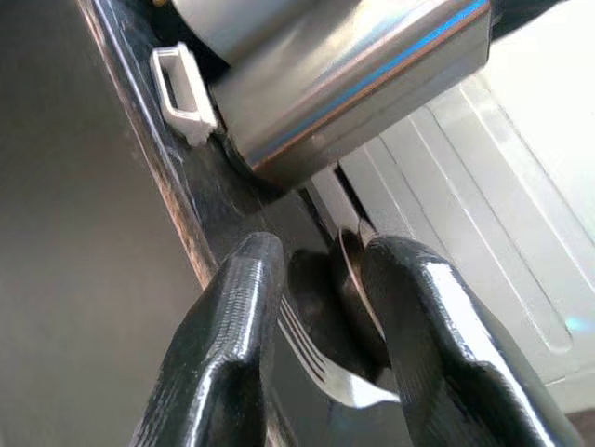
Prompt: Depth-wise, which is further back, point column 51, row 322 or point column 490, row 270?
Response: The farther one is point column 490, row 270.

Prompt: How far away from the viewer does point column 122, row 100 sit?
Response: The depth is 25.2 centimeters.

Prompt: Looking at this photo, is point column 588, row 131 or point column 209, row 244 farther from where the picture was taken?
Response: I think point column 588, row 131.

